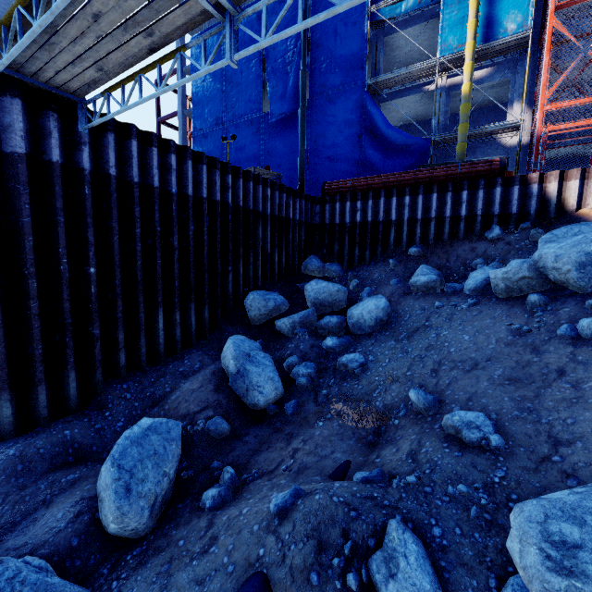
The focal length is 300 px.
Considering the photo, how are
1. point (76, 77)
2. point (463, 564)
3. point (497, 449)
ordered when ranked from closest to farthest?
point (463, 564) → point (497, 449) → point (76, 77)

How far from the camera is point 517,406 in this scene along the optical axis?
158 inches

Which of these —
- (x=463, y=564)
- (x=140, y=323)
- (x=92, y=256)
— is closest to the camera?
(x=463, y=564)

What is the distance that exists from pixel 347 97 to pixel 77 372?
20.5 metres

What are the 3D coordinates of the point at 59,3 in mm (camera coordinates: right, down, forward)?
(-2317, -2871, 2902)

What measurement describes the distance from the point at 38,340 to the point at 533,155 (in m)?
19.0

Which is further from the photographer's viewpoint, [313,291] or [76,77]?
[313,291]

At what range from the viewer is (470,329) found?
20.1ft

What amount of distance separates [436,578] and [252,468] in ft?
10.8

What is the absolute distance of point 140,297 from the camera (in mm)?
7090

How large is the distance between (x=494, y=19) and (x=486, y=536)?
69.9 feet

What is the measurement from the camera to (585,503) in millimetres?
2016

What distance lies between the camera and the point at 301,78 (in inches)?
538

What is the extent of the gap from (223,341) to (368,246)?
7495 millimetres

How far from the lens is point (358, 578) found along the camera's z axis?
259 centimetres

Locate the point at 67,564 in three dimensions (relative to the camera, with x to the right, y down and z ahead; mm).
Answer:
(-2814, 3303, 3639)

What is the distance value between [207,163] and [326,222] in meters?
6.49

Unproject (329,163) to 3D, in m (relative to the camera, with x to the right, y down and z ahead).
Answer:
(2.26, -8.89, 19.83)

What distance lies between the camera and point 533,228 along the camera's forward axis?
31.3 feet

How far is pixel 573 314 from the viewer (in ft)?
17.1

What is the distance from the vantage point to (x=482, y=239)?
34.0ft

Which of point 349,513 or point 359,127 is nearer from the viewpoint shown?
point 349,513

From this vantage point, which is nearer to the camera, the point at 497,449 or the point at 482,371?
the point at 497,449
